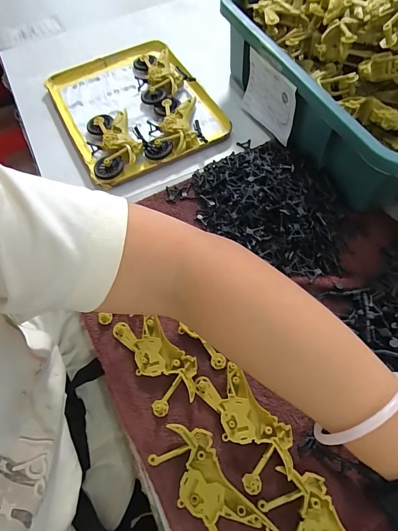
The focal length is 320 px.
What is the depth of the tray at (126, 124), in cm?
46.9
